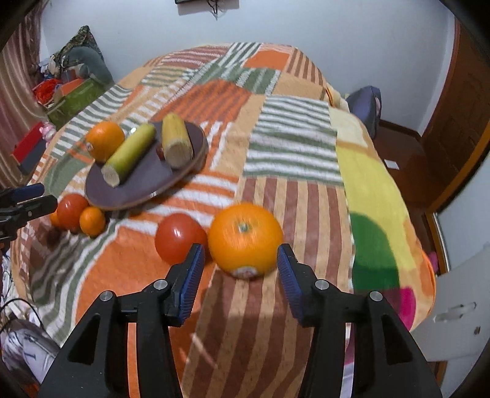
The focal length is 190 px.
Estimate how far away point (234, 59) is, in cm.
46.2
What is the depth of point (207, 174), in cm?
21.9
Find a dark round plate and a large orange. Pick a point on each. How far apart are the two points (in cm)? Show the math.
Dark round plate: at (135, 189), depth ≈ 21.1 cm
Large orange: at (245, 239), depth ≈ 13.5 cm
Difference across the image ≈ 14.1 cm
Depth difference = 21.1 − 13.5 = 7.6 cm
Total distance = √(difference across the image² + depth difference²) = √(14.1² + 7.6²) = 16.0 cm
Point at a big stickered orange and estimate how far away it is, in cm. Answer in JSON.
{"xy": [105, 140], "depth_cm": 20.6}
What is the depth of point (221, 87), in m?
0.367
